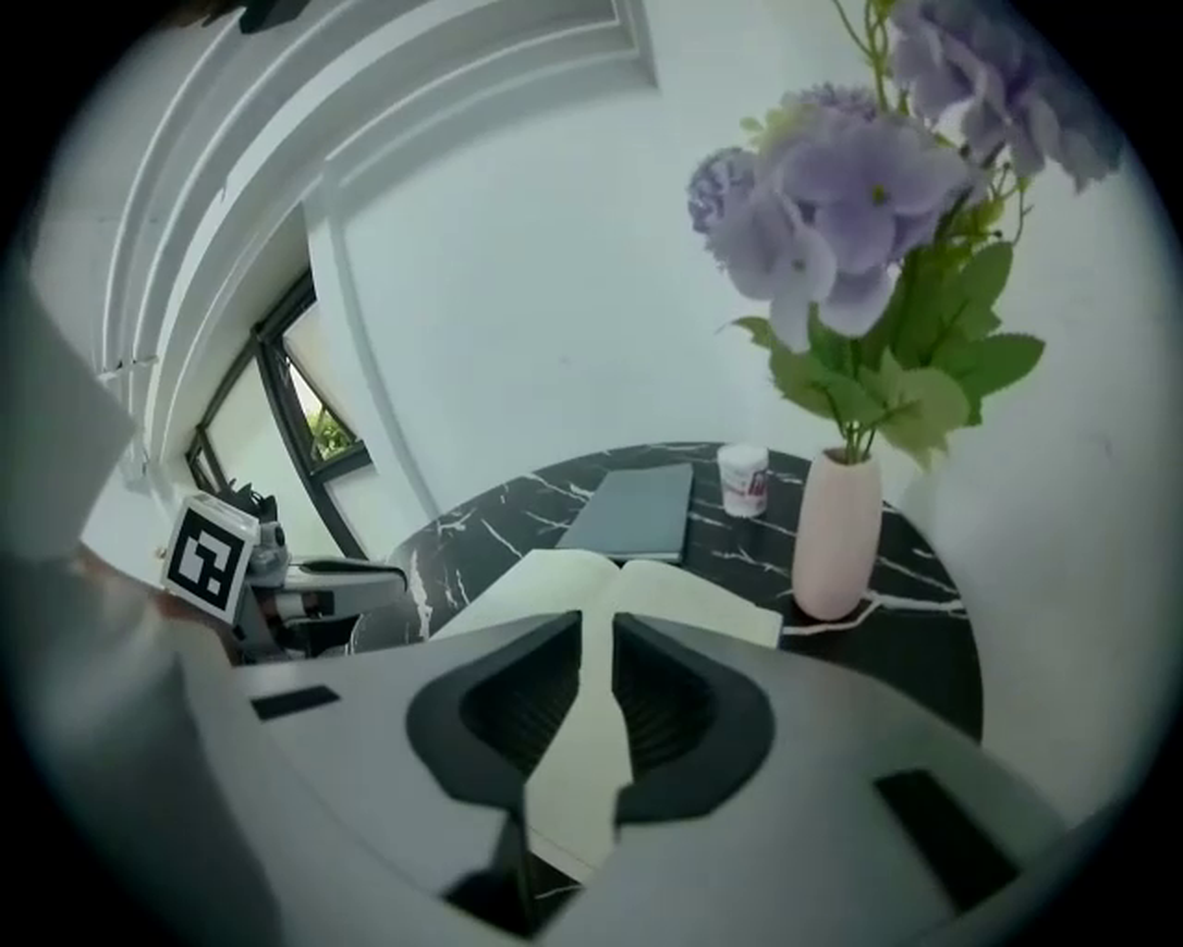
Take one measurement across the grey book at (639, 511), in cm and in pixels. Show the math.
True span ≈ 14.5 cm
Edge pixels: (582, 509), (686, 513)
Span in pixels = √((686 − 582)² + (513 − 509)²) = 104 px
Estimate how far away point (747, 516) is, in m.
0.306
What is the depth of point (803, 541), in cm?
16.1
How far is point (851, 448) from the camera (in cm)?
11.9
